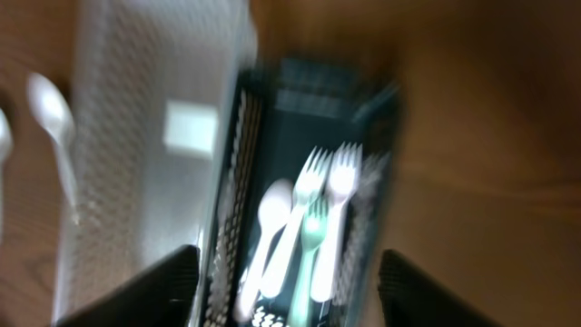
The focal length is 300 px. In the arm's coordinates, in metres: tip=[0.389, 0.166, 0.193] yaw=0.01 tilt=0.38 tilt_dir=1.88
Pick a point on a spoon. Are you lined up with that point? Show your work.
Spoon: at (270, 213)
Going straight down, the gripper lands at: (312, 185)
Gap right in the picture ≈ -0.040 m
Gap up in the picture ≈ -0.030 m
Picture right, in the arm's axes = (cos(yaw), sin(yaw)) = (cos(0.01), sin(0.01)) = (1.000, 0.010)
Picture up, in the arm's axes = (-sin(yaw), cos(yaw)) = (-0.010, 1.000)
Move = gap right × picture right + gap up × picture up = -0.040 × (1.000, 0.010) + (-0.030) × (-0.010, 1.000) = (-0.040, -0.030) m
Target = tip + move = (0.389, 0.166) + (-0.040, -0.030) = (0.349, 0.136) m
Distance to move = √((-0.040)² + (-0.030)²) = 0.050 m
Lined up (within 0.02 m)? 0.050 ≥ 0.02, so no
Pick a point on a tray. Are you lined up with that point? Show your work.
Tray: at (237, 155)
Going straight down, the gripper lands at: (312, 185)
Gap right in the picture ≈ -0.060 m
Gap up in the picture ≈ 0.031 m
Picture right, in the arm's axes = (cos(yaw), sin(yaw)) = (cos(0.01), sin(0.01)) = (1.000, 0.010)
Picture up, in the arm's axes = (-sin(yaw), cos(yaw)) = (-0.010, 1.000)
Move = gap right × picture right + gap up × picture up = -0.060 × (1.000, 0.010) + 0.031 × (-0.010, 1.000) = (-0.060, 0.030) m
Target = tip + move = (0.389, 0.166) + (-0.060, 0.030) = (0.329, 0.196) m
Distance to move = √((-0.060)² + 0.030²) = 0.067 m
Lined up (within 0.02 m)? 0.067 ≥ 0.02, so no
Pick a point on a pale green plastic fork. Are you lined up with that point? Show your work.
Pale green plastic fork: at (312, 238)
Going straight down, the gripper lands at: (312, 185)
Gap right in the picture ≈ 0.001 m
Gap up in the picture ≈ -0.052 m
Picture right, in the arm's axes = (cos(yaw), sin(yaw)) = (cos(0.01), sin(0.01)) = (1.000, 0.010)
Picture up, in the arm's axes = (-sin(yaw), cos(yaw)) = (-0.010, 1.000)
Move = gap right × picture right + gap up × picture up = 0.001 × (1.000, 0.010) + (-0.052) × (-0.010, 1.000) = (0.002, -0.052) m
Target = tip + move = (0.389, 0.166) + (0.002, -0.052) = (0.391, 0.114) m
Distance to move = √(0.002² + (-0.052)²) = 0.052 m
Lined up (within 0.02 m)? 0.052 ≥ 0.02, so no
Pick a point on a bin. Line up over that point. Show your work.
Bin: at (144, 136)
Going straight down, the gripper lands at: (312, 185)
Gap right in the picture ≈ -0.183 m
Gap up in the picture ≈ 0.047 m
Picture right, in the arm's axes = (cos(yaw), sin(yaw)) = (cos(0.01), sin(0.01)) = (1.000, 0.010)
Picture up, in the arm's axes = (-sin(yaw), cos(yaw)) = (-0.010, 1.000)
Move = gap right × picture right + gap up × picture up = -0.183 × (1.000, 0.010) + 0.047 × (-0.010, 1.000) = (-0.183, 0.045) m
Target = tip + move = (0.389, 0.166) + (-0.183, 0.045) = (0.206, 0.211) m
Distance to move = √((-0.183)² + 0.045²) = 0.188 m
Lined up to begin with (within 0.02 m)? 0.188 ≥ 0.02, so no
